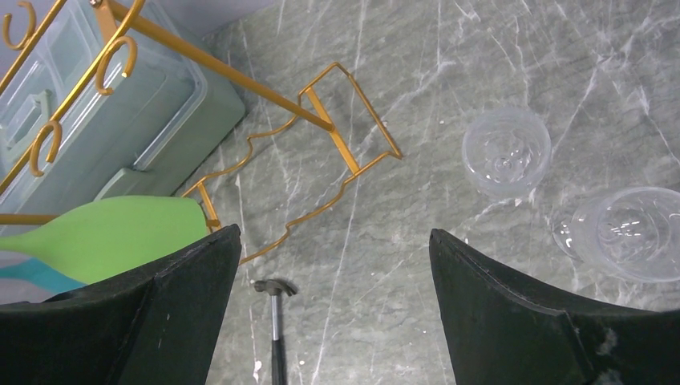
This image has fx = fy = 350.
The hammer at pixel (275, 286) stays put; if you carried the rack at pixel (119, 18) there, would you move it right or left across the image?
Right.

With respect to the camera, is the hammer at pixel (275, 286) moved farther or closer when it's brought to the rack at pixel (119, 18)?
Closer.

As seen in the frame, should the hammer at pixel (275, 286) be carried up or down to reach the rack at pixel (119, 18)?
Up.

